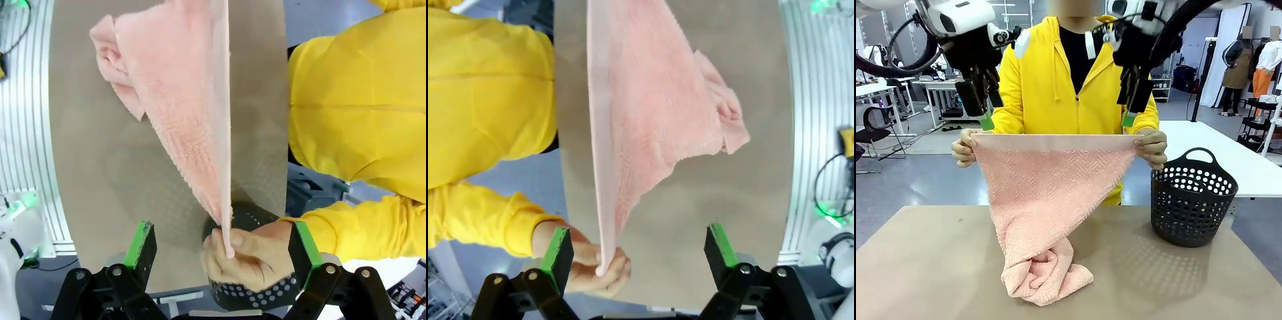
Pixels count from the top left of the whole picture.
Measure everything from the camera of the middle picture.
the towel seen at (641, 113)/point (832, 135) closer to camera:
The towel seen at (641, 113)
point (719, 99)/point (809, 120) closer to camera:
Point (719, 99)
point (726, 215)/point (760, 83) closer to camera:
Point (760, 83)
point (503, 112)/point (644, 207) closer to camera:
Point (503, 112)
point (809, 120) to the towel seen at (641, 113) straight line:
0.548 m
